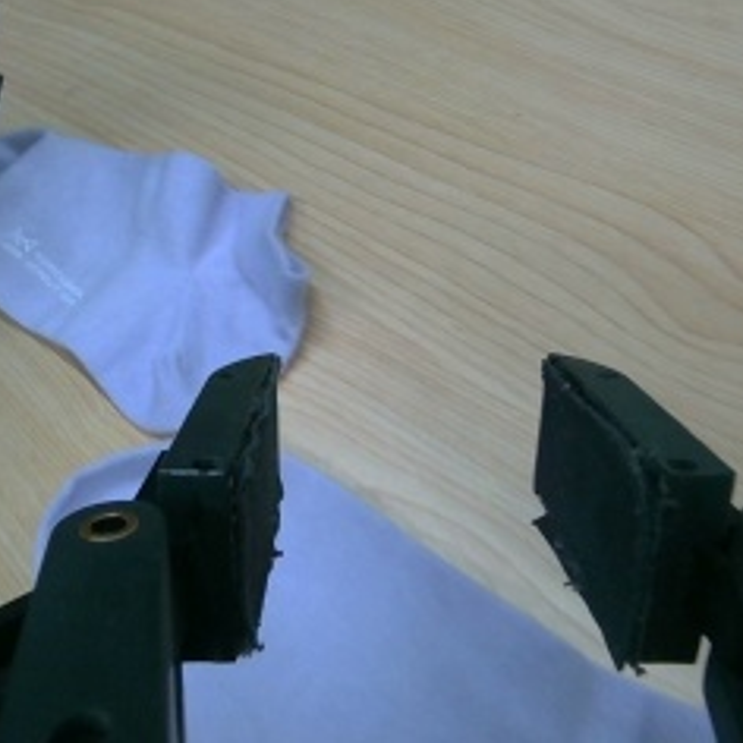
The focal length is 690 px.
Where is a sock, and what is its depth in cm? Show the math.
Position in the image: (133, 259)
Endpoints: (57, 345), (205, 161)
Apparent size = sqrt((205 - 57)**2 + (345 - 161)**2) = 236 px
True size ~ 8.1 cm
Distance = focal length * true size / apparent size = 690 * 8.1 / 236 = 23.7 cm
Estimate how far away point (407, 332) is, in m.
0.203
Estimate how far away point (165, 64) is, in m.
0.316
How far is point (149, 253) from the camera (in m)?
0.229
